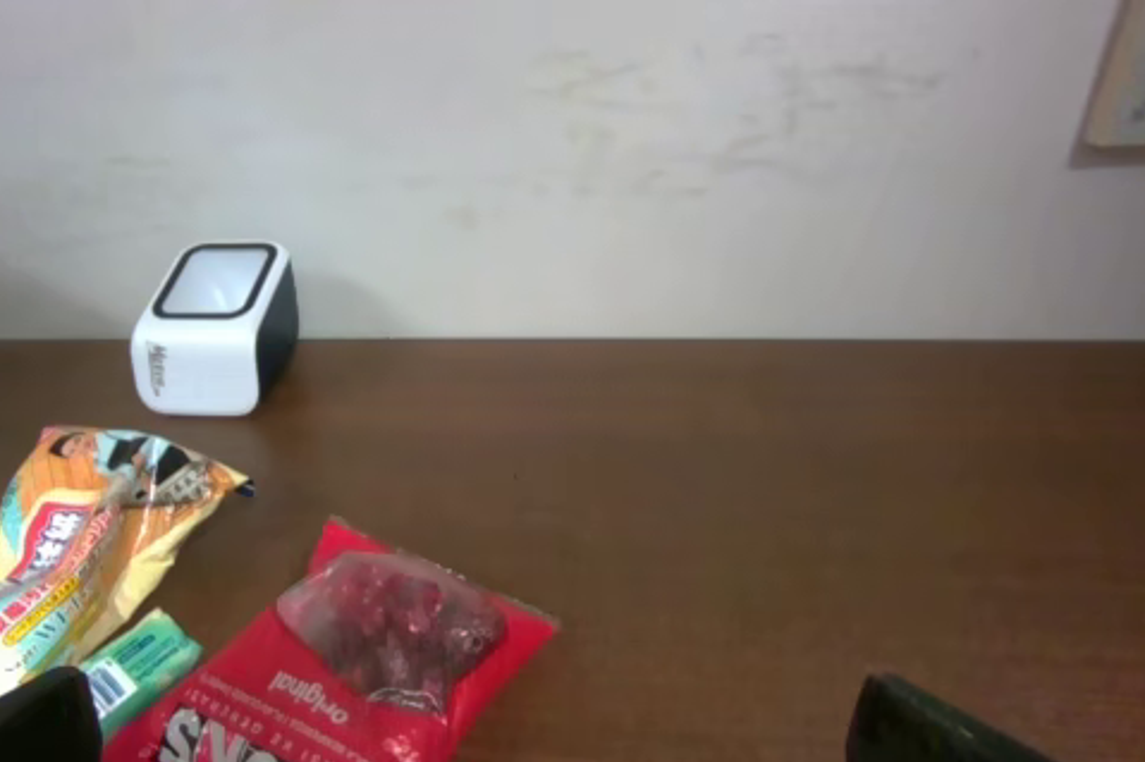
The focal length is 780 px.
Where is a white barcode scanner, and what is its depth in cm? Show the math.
Location: (213, 321)
Opposite edges: (132, 329), (297, 329)
Size in the image = 297 - 132 = 165 px
Physical size ~ 11.6 cm
Distance from the camera = focal length * physical size / size in the image = 780 * 11.6 / 165 = 54.8 cm
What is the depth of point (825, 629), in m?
0.33
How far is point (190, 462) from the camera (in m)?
0.38
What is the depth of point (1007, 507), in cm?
39.9
